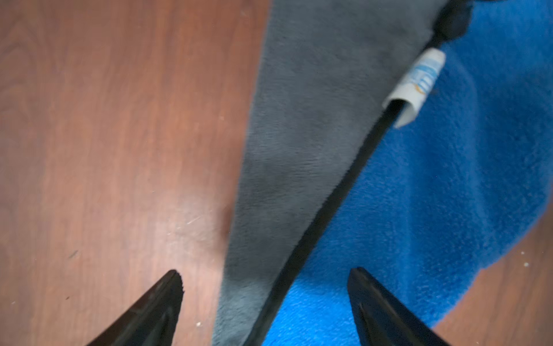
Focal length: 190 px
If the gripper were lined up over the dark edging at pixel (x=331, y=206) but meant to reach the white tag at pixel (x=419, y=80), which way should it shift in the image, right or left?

right

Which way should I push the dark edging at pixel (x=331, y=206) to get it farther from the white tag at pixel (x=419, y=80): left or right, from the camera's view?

left

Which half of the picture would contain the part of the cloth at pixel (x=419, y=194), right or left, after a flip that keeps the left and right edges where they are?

right

